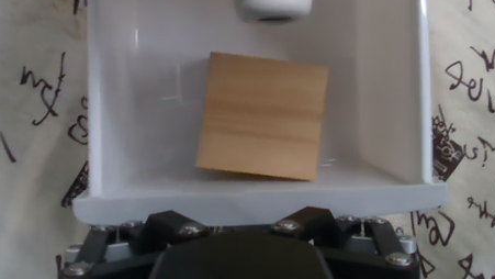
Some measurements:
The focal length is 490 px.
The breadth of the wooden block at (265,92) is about 6 centimetres.
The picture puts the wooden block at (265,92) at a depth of 24 centimetres.
